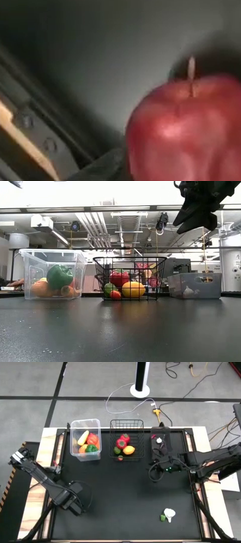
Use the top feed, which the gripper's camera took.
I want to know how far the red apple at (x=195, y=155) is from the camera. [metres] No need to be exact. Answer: 0.16 m
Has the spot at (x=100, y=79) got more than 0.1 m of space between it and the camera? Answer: Yes
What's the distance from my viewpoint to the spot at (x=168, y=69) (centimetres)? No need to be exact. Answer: 22 cm
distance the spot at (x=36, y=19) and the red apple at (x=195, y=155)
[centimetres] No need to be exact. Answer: 13 cm
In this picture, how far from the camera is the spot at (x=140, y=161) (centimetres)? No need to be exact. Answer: 17 cm
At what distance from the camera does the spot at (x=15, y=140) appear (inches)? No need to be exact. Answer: 11 in
